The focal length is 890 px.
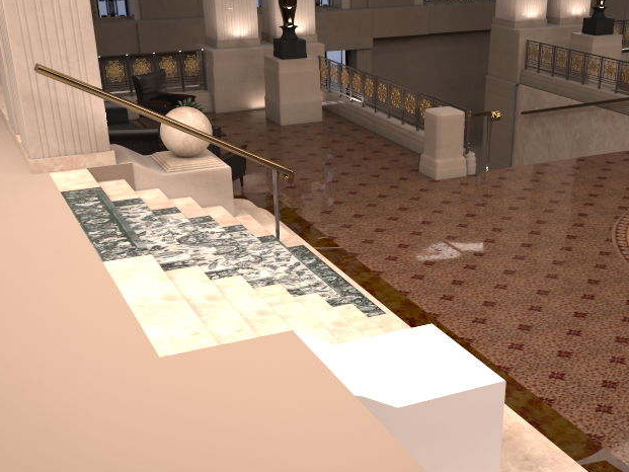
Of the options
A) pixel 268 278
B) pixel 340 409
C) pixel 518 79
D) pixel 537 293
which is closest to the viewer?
pixel 340 409

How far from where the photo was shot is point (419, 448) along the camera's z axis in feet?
15.3

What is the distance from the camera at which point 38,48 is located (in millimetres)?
8043

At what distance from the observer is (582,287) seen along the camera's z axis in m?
7.99

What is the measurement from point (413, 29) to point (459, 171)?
1296 centimetres

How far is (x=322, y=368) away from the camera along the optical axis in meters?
4.63

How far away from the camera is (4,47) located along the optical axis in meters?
8.50

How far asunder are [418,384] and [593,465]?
4.75 feet

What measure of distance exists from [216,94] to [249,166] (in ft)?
11.2

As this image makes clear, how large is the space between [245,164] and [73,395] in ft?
22.7

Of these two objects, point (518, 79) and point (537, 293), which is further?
point (518, 79)

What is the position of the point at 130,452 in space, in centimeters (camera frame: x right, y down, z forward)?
(-82, 96, 394)

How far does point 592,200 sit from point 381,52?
14.5m

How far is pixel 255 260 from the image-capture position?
7.22 m

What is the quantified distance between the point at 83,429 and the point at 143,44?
18.0 metres

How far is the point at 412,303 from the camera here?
7763 millimetres

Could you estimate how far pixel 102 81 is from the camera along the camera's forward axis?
1483cm

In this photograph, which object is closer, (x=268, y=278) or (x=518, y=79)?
(x=268, y=278)

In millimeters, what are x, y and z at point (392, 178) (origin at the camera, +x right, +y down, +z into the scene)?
(990, -712, 11427)

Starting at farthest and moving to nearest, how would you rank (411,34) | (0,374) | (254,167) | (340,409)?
(411,34), (254,167), (0,374), (340,409)

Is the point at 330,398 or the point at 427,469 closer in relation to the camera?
the point at 330,398

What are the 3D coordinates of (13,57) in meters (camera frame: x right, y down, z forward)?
(-2.52, -1.47, 7.98)

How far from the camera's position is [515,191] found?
1079 centimetres
